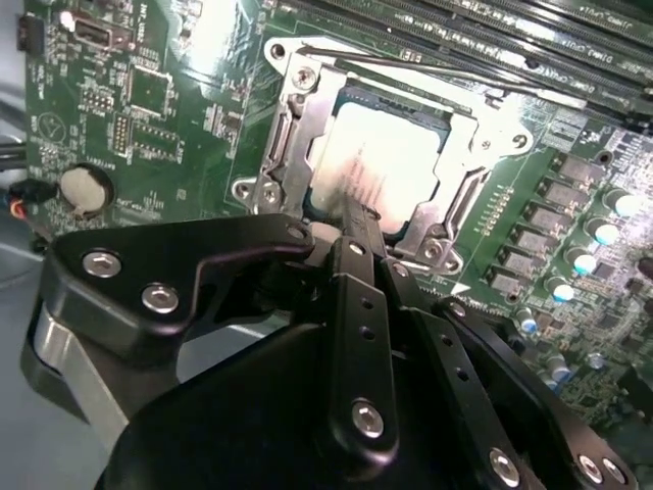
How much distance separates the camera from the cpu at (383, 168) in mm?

154 millimetres

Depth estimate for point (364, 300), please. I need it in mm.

93 millimetres

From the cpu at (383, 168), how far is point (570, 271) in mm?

94 millimetres

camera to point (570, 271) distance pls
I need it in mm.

171 millimetres

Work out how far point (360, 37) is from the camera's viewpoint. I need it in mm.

141 millimetres

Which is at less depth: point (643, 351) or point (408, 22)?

Point (408, 22)

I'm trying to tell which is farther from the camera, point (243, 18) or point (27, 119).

Point (27, 119)

